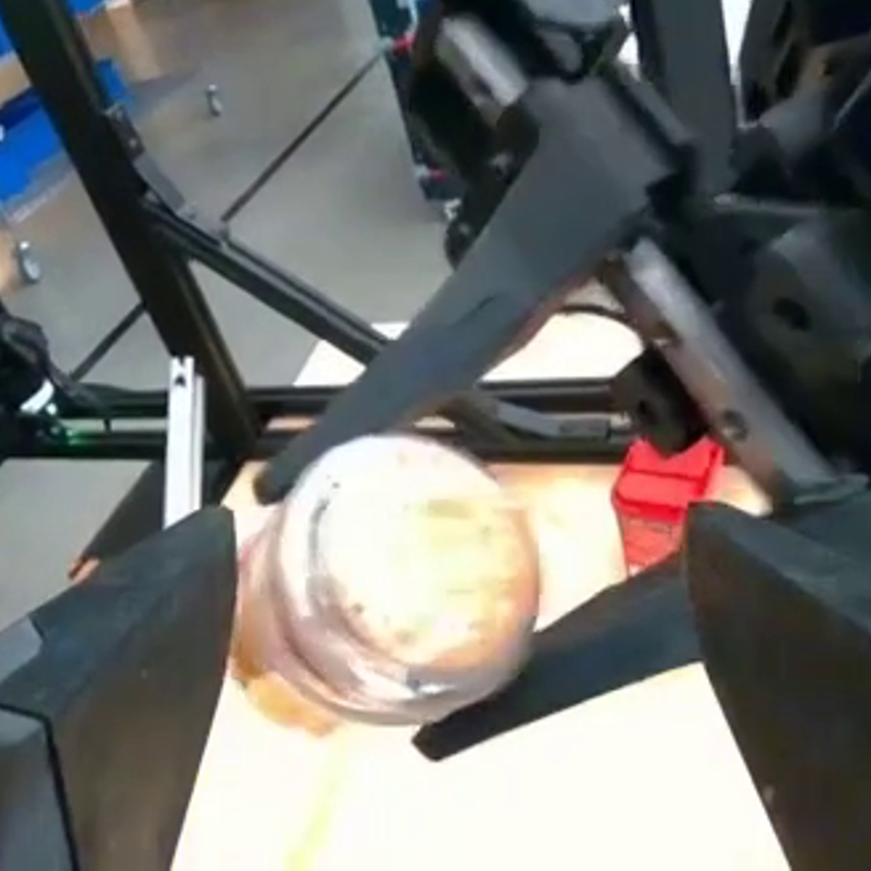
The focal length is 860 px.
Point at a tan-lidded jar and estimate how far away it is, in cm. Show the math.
Pixel: (389, 566)
Edges: (386, 436), (386, 723)
Size in the image = 723 - 436 = 287 px
True size ≈ 3.7 cm
Depth = focal length × true size / size in the image = 860 × 3.7 / 287 = 11.1 cm
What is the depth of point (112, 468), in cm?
226.7
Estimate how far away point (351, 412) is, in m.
0.135
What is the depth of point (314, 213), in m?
3.172
